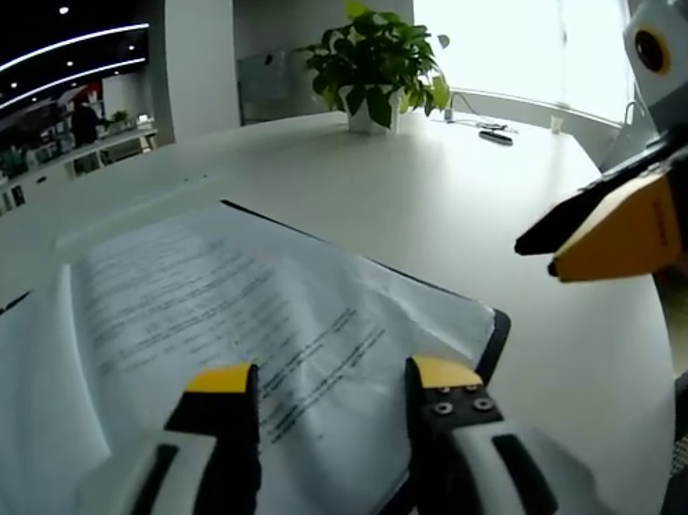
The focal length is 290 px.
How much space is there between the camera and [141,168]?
539mm

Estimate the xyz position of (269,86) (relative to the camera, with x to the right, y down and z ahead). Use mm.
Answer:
(-827, -1913, 2767)

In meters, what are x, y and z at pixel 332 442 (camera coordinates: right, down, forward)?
(-0.003, 0.070, 0.093)

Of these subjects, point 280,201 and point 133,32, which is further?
point 133,32

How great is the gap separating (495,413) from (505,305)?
0.375 feet

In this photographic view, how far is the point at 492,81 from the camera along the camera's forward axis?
65.46 inches

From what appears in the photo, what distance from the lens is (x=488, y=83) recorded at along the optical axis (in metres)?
1.689

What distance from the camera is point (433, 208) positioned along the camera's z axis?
292 millimetres

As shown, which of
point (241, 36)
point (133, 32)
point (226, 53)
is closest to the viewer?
point (226, 53)

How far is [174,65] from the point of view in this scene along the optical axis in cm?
181.1

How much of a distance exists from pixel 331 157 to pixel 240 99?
11.146ft

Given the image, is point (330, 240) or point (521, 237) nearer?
point (521, 237)

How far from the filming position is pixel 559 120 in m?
1.083

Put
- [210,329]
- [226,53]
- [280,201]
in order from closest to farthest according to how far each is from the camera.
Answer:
[210,329], [280,201], [226,53]

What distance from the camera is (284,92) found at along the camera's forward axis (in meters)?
2.760

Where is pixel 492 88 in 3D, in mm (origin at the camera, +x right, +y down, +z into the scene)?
(1135, -1226, 1689)

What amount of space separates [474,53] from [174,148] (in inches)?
84.06

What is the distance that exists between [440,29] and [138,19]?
15.749 ft

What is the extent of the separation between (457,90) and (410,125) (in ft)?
4.833

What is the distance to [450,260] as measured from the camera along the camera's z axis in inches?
8.30

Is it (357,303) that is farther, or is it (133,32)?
(133,32)

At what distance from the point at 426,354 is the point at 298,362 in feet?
0.193

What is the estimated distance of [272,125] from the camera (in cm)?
94.7
